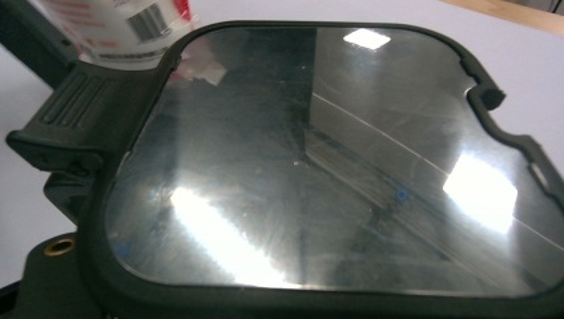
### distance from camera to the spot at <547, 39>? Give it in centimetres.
23.4 cm.

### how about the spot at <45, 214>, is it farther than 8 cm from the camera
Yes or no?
Yes.

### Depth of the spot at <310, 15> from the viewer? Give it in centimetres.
27.6 cm.

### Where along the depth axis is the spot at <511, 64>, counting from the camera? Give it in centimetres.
21.9 cm.

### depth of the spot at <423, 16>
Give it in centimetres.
26.5 cm.

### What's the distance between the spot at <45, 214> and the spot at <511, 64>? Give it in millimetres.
334 mm.

